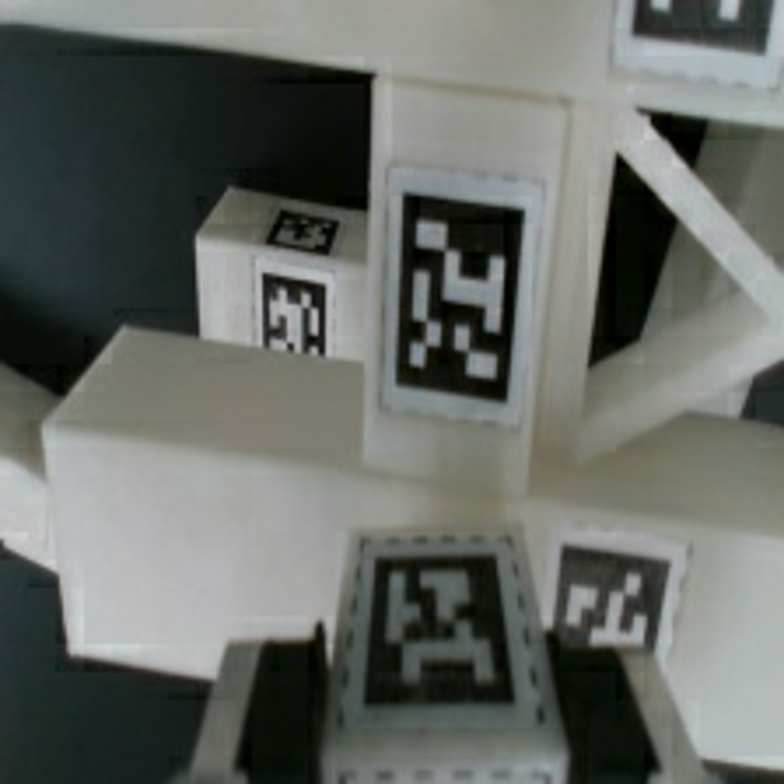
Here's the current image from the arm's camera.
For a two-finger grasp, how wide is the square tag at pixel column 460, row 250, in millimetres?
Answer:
24mm
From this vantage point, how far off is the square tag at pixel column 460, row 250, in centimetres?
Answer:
8.9cm
